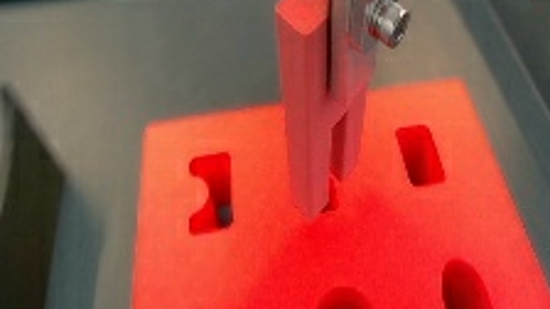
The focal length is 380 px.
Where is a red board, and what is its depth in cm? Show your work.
Position in the image: (423, 280)
Edge pixels: (136, 267), (538, 267)
Apparent size = 538 − 136 = 402 px
True size ≈ 23.1 cm
Distance from the camera = focal length × true size ÷ apparent size = 380 × 23.1 ÷ 402 = 21.8 cm
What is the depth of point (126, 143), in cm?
31.6
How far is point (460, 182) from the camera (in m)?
0.245
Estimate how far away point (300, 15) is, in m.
0.126
